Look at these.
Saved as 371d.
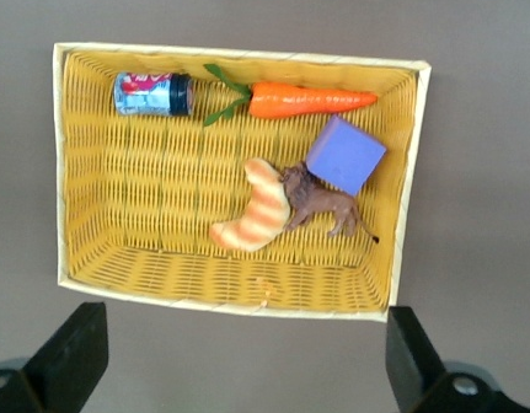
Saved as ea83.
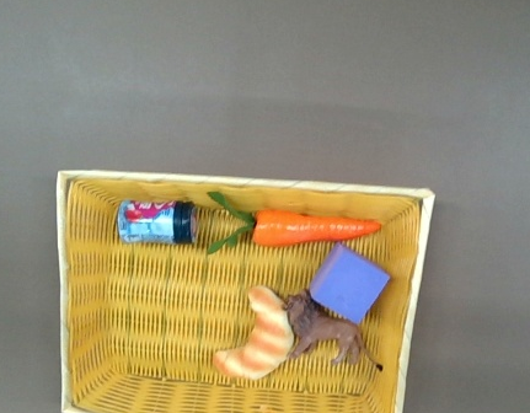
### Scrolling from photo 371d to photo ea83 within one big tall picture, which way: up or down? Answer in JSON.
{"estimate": "up"}

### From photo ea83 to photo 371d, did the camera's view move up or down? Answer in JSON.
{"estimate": "down"}

